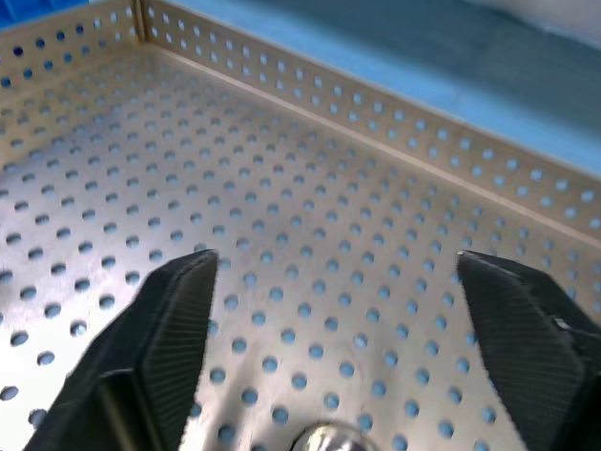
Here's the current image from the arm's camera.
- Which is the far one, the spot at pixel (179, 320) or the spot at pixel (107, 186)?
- That would be the spot at pixel (107, 186).
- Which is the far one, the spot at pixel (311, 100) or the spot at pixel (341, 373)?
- That would be the spot at pixel (311, 100).
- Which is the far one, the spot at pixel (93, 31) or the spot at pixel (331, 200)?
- That would be the spot at pixel (93, 31).
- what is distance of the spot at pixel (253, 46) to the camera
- Depth: 10.5 inches.
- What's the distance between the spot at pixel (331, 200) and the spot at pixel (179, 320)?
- Looks like 6.3 inches.
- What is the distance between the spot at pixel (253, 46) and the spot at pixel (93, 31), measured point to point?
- Roughly 4.6 inches.
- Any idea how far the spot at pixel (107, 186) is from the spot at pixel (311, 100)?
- roughly 5.9 inches
